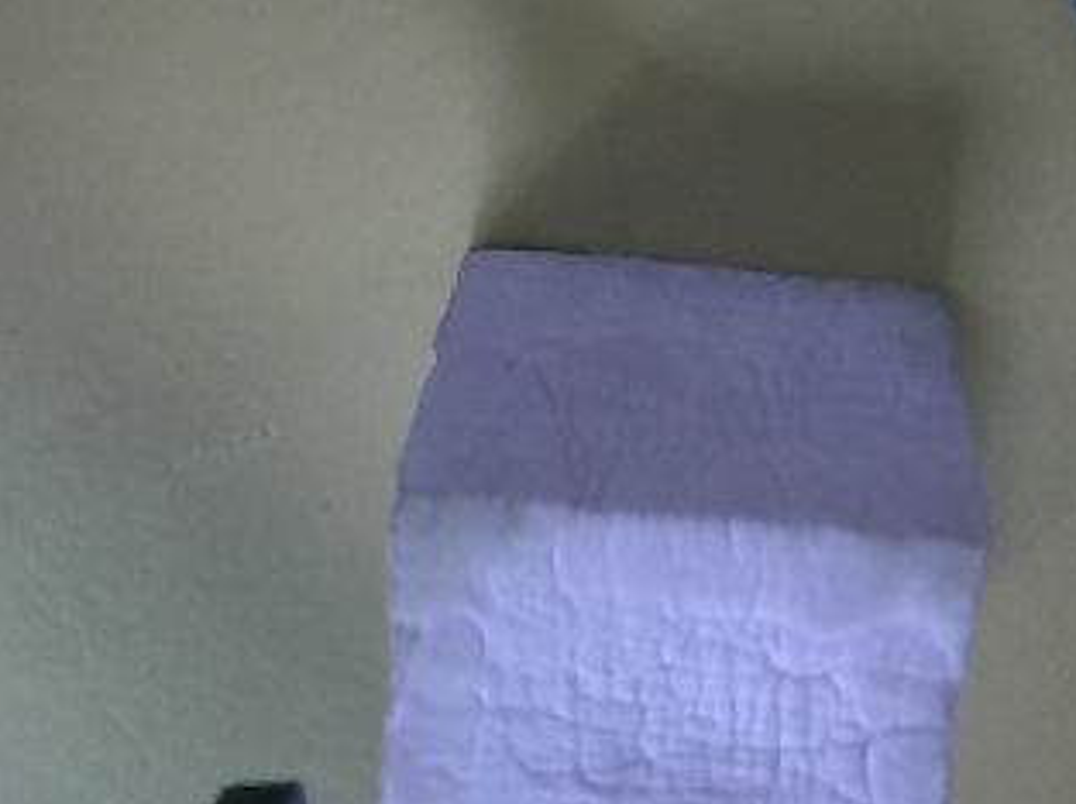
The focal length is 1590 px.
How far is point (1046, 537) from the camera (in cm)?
21.5
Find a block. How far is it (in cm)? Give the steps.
Location: (692, 523)
Edge pixels: (394, 589), (966, 640)
Size in the image = sqrt((966 - 394)**2 + (640 - 589)**2) = 574 px
True size ~ 5.6 cm
Depth = focal length * true size / size in the image = 1590 * 5.6 / 574 = 15.5 cm
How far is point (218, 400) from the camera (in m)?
0.216
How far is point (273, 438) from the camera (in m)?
0.218
